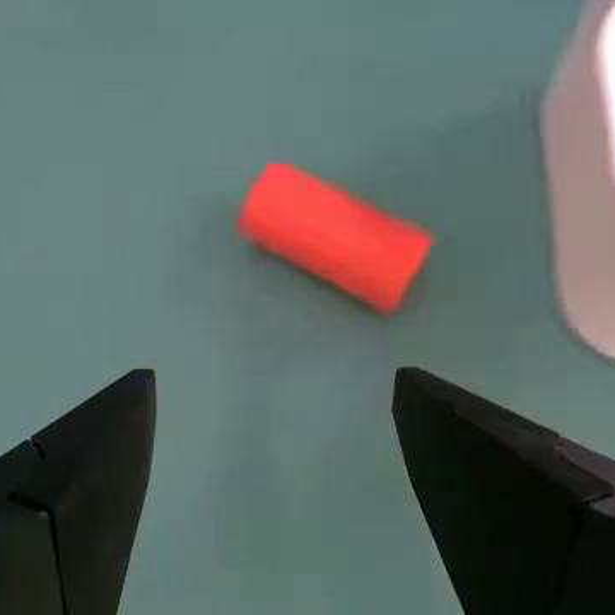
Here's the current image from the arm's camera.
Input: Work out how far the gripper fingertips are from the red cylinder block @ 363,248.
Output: I'd put it at 3.3 inches.
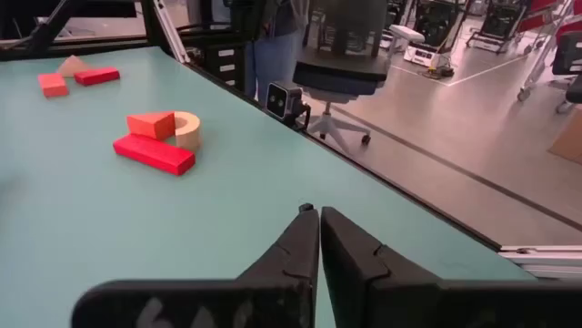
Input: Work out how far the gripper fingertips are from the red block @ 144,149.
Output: I'd put it at 11.2 inches.
